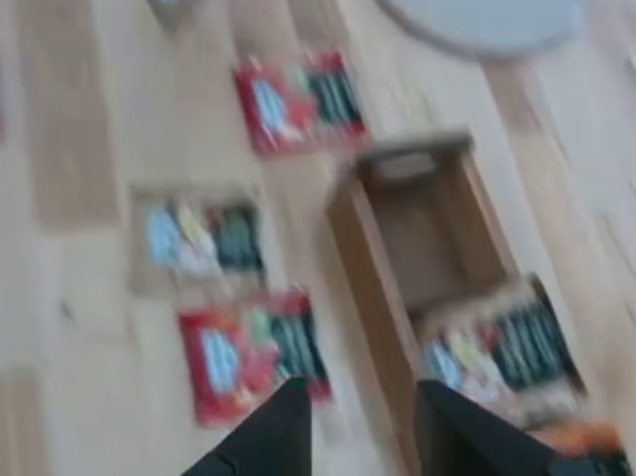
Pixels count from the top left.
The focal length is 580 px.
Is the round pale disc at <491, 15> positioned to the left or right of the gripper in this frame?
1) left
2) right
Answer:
2) right
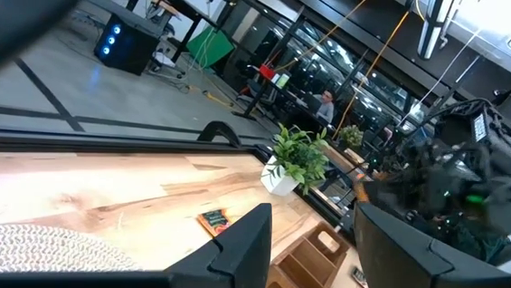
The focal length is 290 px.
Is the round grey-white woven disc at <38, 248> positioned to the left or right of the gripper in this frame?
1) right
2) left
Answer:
2) left
